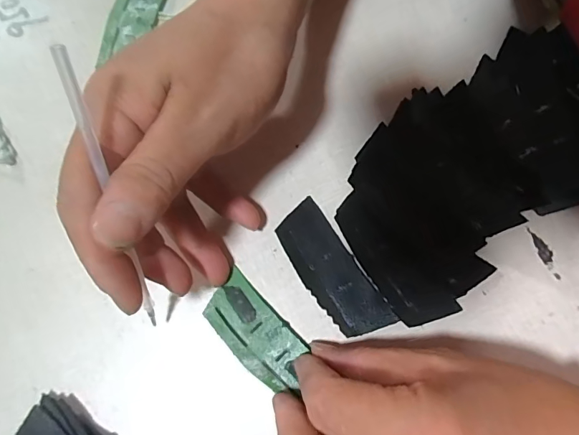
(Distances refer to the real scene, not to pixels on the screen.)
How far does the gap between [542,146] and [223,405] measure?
0.206 meters

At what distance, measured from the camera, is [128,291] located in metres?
0.163

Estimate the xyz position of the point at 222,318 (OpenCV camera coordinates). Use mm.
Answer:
(-33, 49, 212)

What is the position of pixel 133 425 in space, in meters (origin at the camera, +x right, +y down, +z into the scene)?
(-0.074, 0.099, 0.207)

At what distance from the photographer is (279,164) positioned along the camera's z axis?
0.235m

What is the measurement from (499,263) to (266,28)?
6.25 inches

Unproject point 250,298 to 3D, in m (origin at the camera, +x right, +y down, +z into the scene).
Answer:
(-0.019, 0.040, 0.216)

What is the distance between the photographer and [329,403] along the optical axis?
6.15 inches

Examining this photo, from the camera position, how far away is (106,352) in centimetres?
21.4

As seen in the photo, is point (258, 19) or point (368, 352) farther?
point (368, 352)

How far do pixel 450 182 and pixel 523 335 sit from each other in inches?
3.24

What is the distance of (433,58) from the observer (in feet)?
0.806

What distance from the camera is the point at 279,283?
22.1 cm

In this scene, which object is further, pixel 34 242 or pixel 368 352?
pixel 34 242

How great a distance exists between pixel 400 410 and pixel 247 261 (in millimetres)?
108

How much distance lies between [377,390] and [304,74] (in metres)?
0.168

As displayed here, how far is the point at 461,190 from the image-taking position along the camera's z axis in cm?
21.2

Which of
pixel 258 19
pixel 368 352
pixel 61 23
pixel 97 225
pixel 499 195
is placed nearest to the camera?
pixel 97 225

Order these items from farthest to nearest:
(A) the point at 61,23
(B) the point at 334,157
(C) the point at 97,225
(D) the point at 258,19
(A) the point at 61,23
(B) the point at 334,157
(D) the point at 258,19
(C) the point at 97,225

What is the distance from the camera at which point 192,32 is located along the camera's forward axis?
0.505 feet

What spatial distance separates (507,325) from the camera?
0.213 m

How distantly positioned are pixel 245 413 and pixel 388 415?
0.299ft

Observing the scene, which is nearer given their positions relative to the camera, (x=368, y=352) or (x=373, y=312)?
(x=368, y=352)
